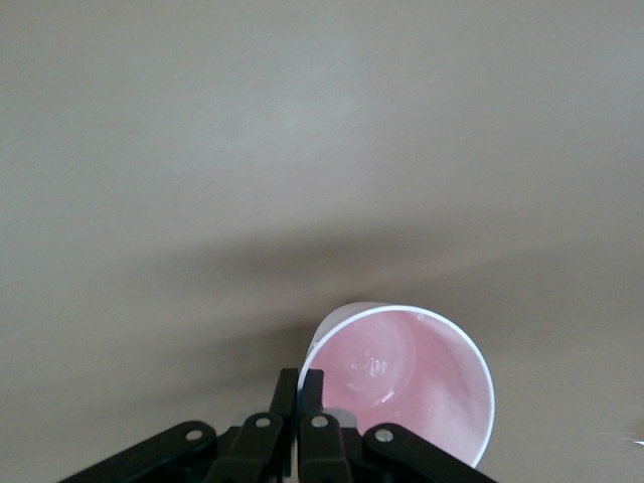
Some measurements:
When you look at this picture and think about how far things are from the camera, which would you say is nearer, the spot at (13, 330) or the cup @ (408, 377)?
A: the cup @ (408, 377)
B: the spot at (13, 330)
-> A
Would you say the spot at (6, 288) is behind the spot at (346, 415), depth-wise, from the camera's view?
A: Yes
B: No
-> A
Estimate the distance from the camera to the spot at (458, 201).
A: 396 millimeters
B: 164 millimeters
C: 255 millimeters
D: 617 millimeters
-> C
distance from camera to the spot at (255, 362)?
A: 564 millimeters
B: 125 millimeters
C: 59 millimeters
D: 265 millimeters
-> D
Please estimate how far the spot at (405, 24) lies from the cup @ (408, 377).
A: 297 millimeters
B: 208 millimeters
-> B
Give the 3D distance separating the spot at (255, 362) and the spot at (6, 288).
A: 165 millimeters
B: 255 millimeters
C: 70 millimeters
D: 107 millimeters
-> A
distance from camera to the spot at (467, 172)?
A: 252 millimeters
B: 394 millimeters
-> A
